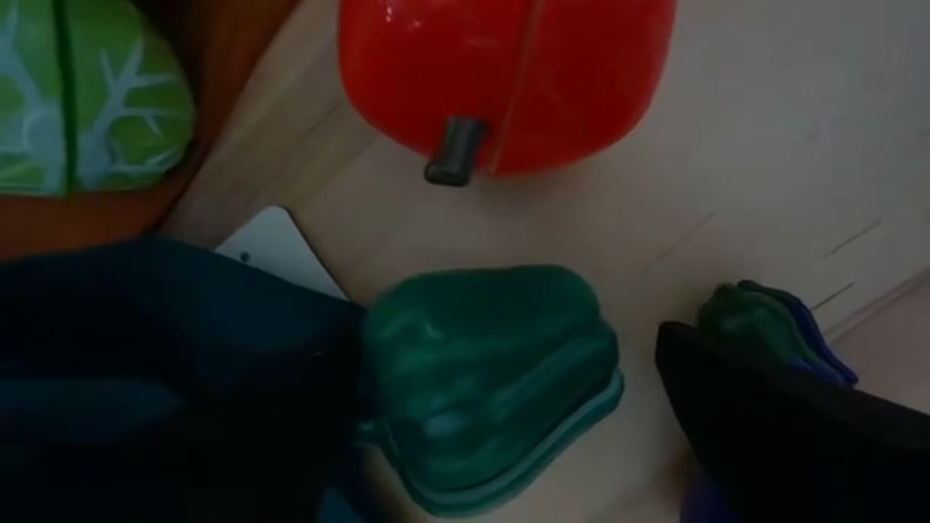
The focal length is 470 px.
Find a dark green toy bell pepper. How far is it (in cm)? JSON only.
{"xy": [487, 379], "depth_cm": 8.2}
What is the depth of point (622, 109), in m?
0.08
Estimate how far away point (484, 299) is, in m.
0.09
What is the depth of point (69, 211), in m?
0.12
